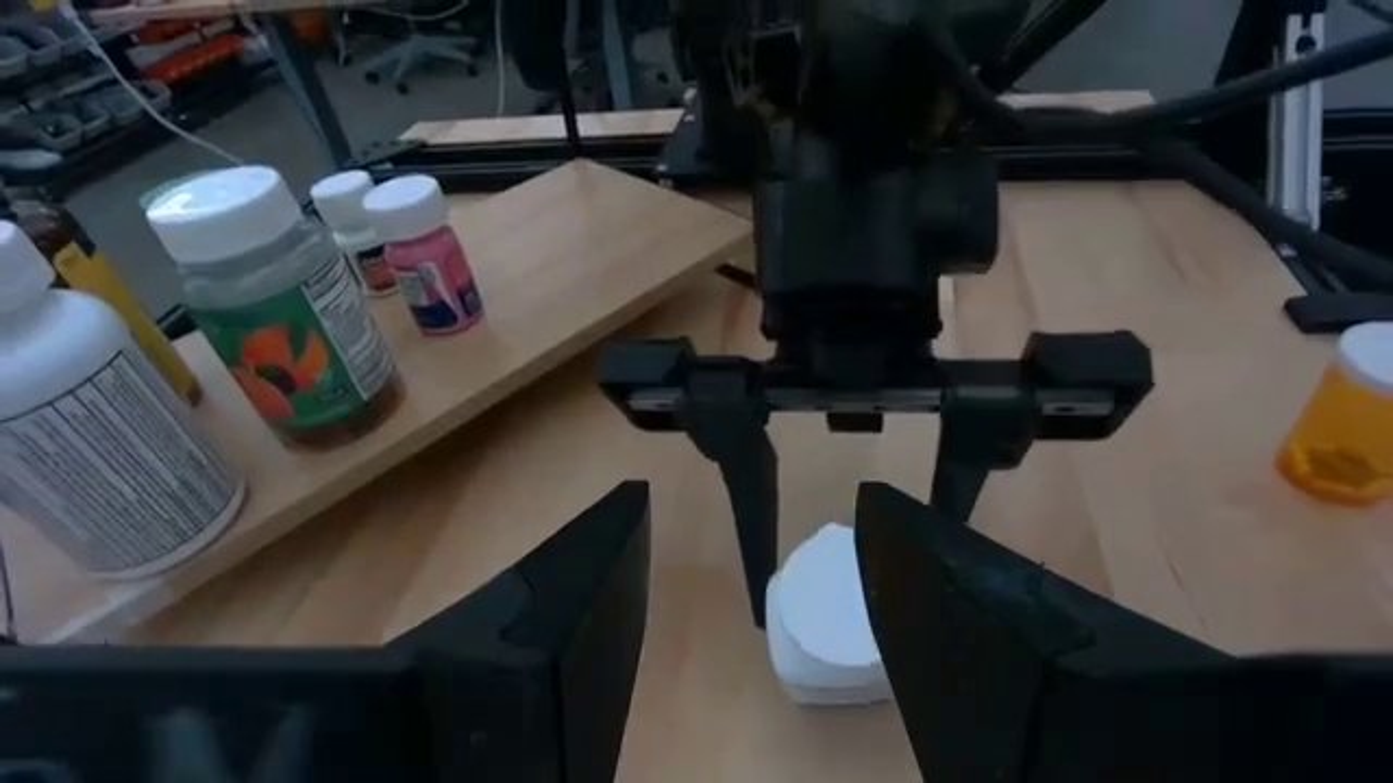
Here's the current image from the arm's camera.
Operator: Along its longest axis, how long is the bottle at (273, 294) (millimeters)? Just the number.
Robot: 121
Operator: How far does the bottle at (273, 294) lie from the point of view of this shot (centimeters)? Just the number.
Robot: 27.0
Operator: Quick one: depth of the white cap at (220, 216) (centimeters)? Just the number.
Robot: 25.4
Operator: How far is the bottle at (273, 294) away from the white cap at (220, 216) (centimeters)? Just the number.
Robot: 3.2
